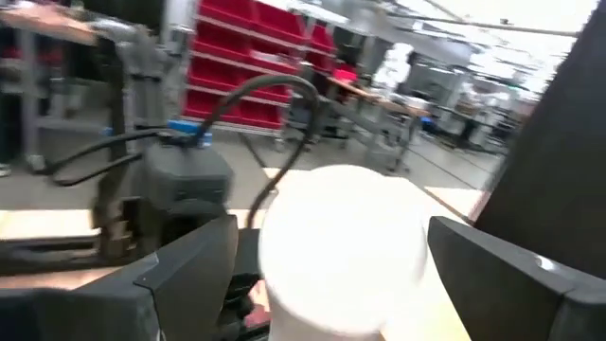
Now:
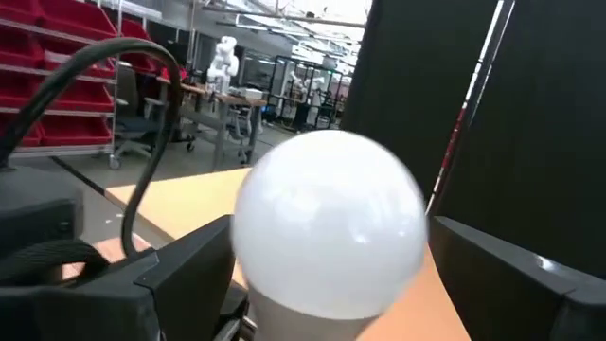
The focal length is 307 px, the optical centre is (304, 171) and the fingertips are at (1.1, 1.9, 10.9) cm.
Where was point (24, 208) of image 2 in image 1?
[196, 176]
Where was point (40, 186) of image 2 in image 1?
[211, 163]
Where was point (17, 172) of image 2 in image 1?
[203, 150]
